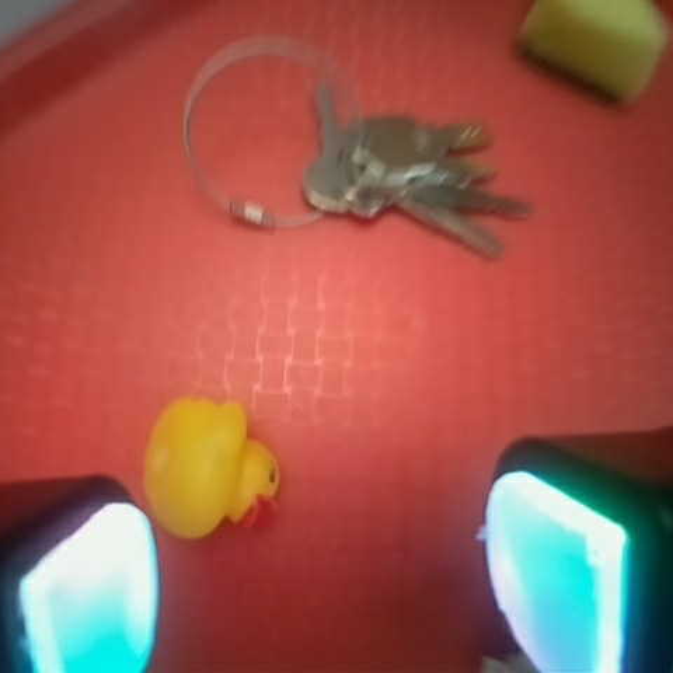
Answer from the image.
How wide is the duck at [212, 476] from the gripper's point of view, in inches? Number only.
1.1

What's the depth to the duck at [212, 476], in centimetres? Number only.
9.8

